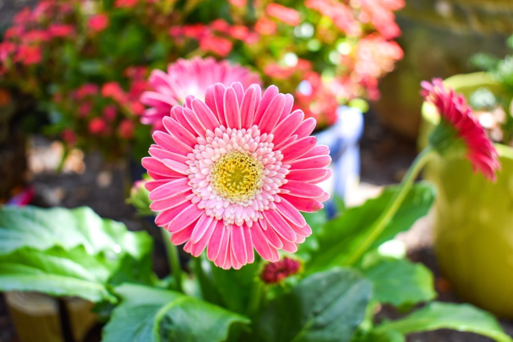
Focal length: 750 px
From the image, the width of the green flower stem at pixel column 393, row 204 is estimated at 6 millimetres.
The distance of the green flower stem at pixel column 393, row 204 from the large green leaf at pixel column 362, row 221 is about 45 millimetres.
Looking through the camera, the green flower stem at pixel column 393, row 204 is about 398 millimetres away.
